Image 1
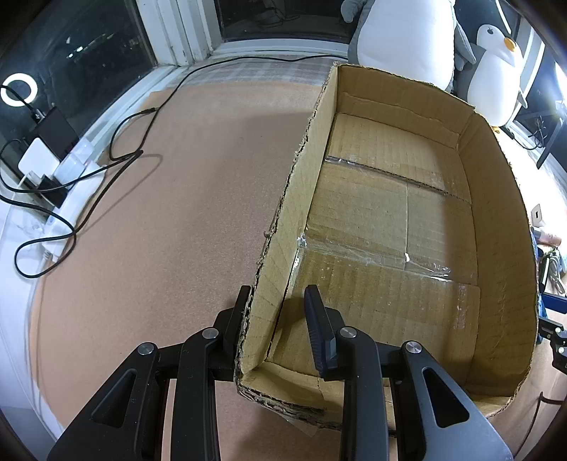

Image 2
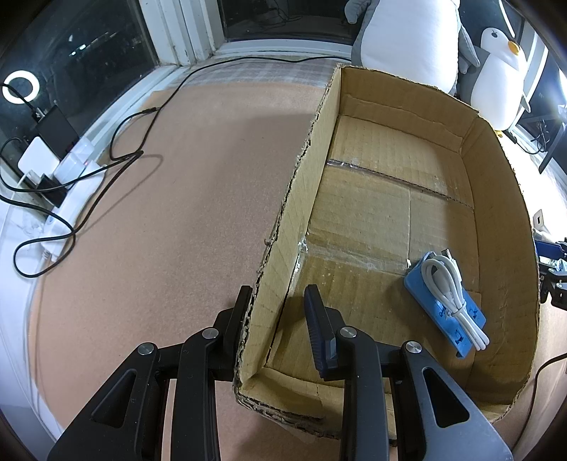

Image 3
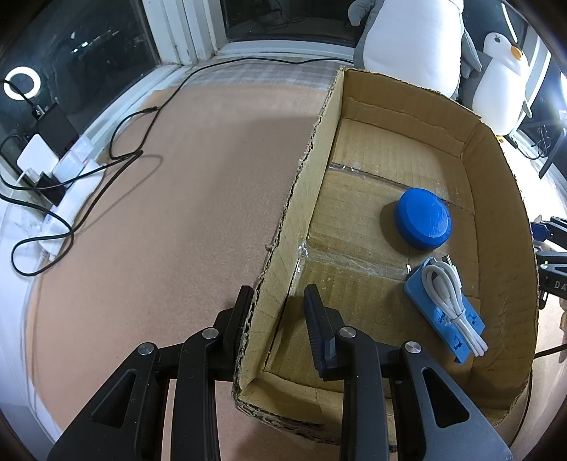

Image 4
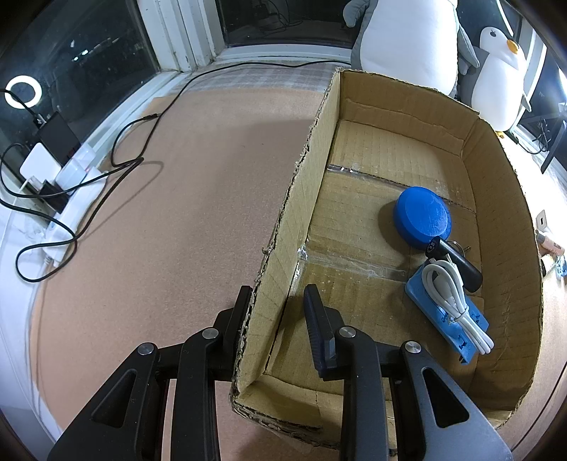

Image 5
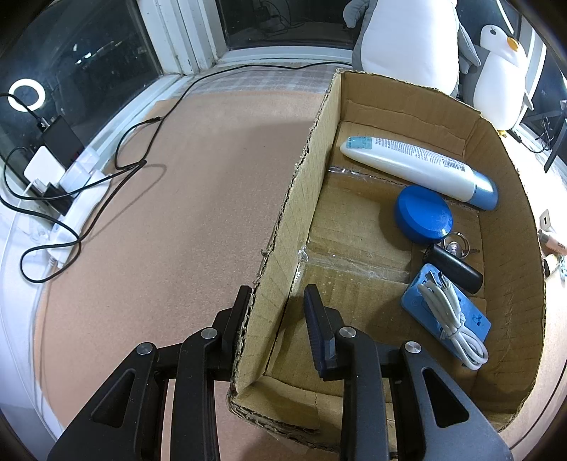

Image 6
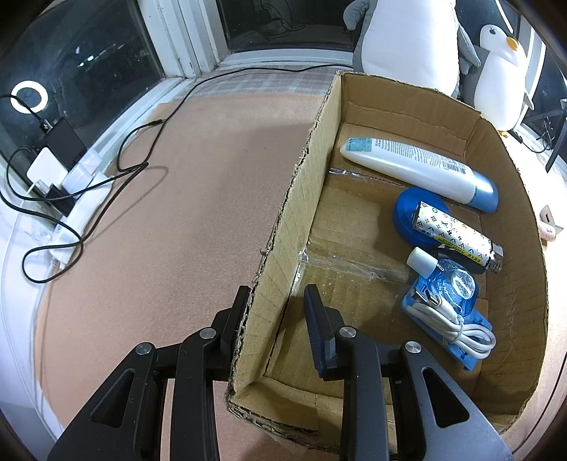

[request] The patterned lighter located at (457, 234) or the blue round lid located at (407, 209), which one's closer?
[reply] patterned lighter
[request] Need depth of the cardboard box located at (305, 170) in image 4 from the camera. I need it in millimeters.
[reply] 109
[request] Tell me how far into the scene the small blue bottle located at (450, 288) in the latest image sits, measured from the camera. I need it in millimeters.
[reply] 95
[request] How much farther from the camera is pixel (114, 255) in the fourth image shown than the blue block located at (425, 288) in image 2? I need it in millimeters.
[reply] 48
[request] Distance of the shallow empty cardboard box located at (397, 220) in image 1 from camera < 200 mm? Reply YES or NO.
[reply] YES.
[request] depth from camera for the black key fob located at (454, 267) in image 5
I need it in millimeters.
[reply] 109
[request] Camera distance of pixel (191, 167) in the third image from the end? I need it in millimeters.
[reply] 197
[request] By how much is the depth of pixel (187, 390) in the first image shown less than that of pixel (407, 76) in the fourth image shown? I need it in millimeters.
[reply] 152
